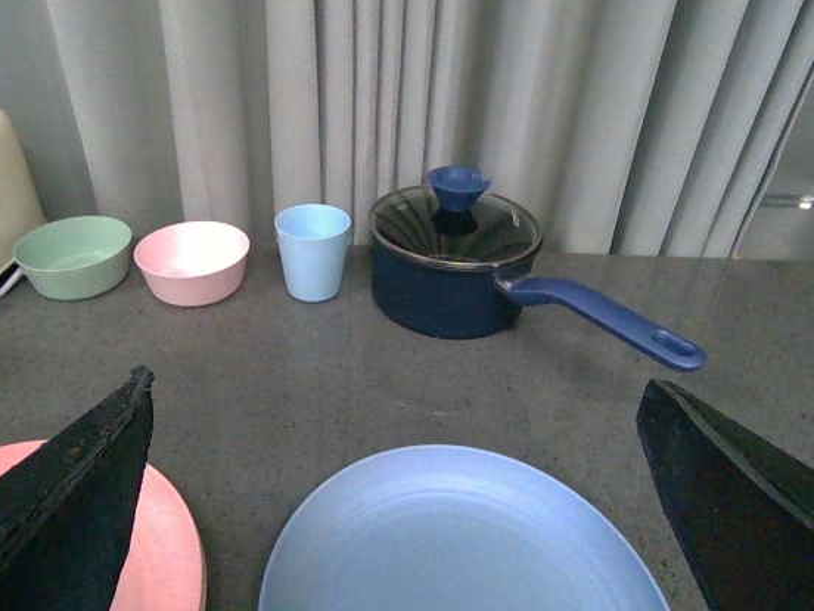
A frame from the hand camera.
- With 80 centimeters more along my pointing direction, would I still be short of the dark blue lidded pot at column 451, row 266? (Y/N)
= N.
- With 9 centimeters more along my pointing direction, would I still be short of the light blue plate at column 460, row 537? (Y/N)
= Y.
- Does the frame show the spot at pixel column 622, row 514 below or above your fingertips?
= Below.
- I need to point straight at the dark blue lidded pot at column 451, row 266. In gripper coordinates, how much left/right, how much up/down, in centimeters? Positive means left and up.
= [-8.5, -18.5]
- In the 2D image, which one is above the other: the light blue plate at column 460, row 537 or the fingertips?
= The fingertips.
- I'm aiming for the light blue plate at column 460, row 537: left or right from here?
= right
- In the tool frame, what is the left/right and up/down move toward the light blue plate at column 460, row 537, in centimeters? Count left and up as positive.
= [-6.7, -26.7]
